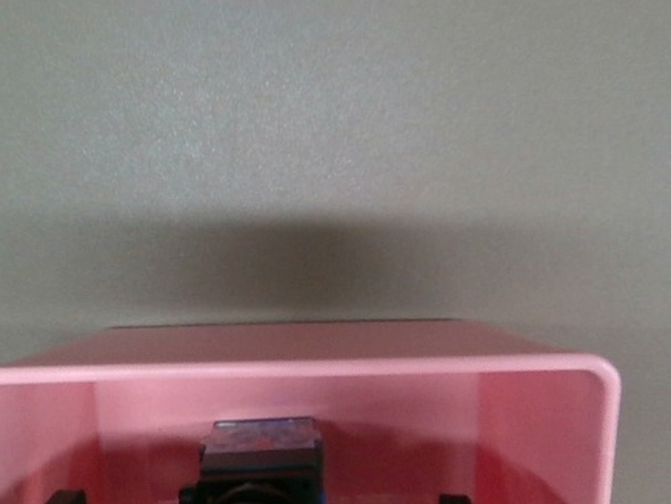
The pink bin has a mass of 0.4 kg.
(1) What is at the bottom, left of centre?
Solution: It is a black, boxy object with a shiny, clear-looking top.
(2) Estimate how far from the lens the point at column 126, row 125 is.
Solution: 186 millimeters.
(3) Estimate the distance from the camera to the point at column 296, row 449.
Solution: 165 millimeters.
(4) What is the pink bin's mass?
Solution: The pink bin's mass is 0.4 kg.
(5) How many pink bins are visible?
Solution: One.
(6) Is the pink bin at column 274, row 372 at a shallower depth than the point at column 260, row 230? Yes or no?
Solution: Yes.
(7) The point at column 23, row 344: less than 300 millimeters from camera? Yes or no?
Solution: Yes.
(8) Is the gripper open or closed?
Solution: The gripper looks open, with two dark tips set wide apart at the bottom edge.
